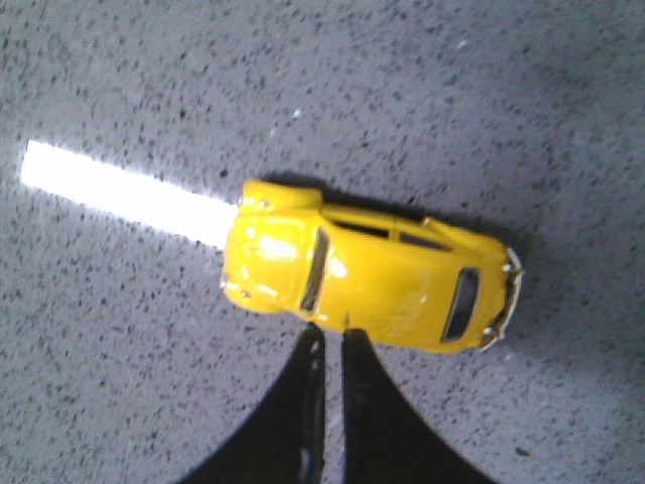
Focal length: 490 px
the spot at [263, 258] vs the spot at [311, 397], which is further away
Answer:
The spot at [263, 258]
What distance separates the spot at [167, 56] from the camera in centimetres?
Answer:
Approx. 18.8 centimetres
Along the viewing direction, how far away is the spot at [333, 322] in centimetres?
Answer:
Approx. 16.2 centimetres
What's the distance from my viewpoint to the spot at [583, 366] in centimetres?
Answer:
Approx. 19.6 centimetres
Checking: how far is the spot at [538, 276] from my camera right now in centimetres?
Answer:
Approx. 19.2 centimetres
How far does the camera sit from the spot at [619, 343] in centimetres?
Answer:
Approx. 19.4 centimetres
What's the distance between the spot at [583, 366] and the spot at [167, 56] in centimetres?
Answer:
Approx. 20.1 centimetres
